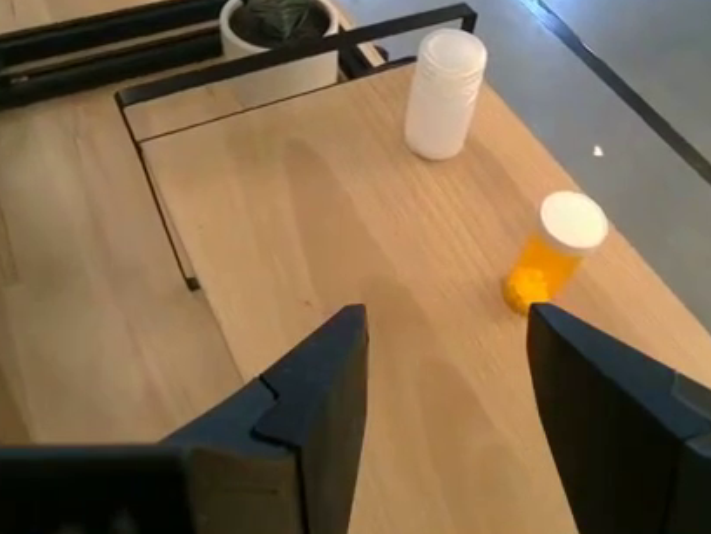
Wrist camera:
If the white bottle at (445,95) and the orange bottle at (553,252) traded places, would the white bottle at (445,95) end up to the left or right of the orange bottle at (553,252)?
Right
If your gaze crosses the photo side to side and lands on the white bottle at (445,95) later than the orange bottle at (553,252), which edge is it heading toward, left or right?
Left
